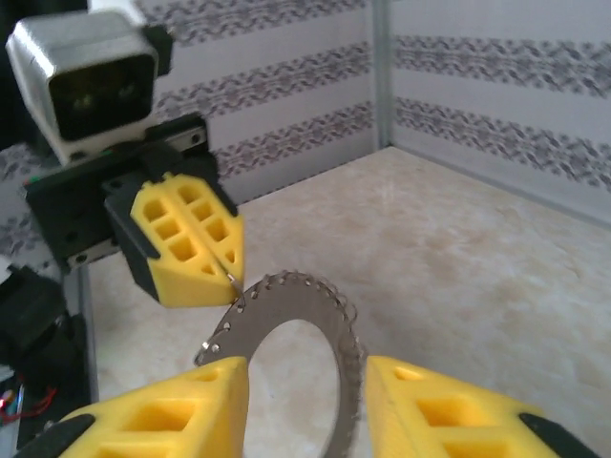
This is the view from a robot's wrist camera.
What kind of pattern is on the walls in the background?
Ornate grey horizontal bands

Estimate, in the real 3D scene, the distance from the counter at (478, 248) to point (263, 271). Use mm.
327 millimeters

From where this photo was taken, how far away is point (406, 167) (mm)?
810 millimeters

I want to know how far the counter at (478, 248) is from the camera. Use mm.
555 millimeters

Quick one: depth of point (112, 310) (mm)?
562 millimeters

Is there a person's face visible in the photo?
No, there isn't.

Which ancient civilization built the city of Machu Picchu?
Machu Picchu was built by the Inca civilization.

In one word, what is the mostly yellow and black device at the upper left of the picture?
Gripper

